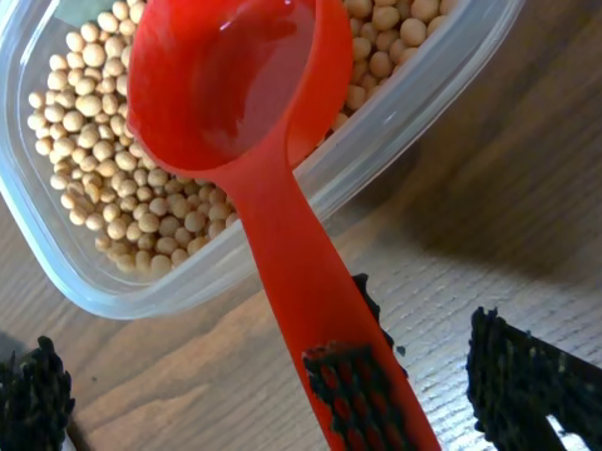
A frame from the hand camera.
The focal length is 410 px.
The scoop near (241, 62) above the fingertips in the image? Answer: Yes.
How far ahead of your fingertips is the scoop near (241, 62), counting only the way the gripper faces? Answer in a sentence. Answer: Projected onto the approach axis, the distance from the fingertips to the scoop near (241, 62) comes to 6.3 cm.
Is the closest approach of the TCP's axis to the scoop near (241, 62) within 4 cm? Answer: No.
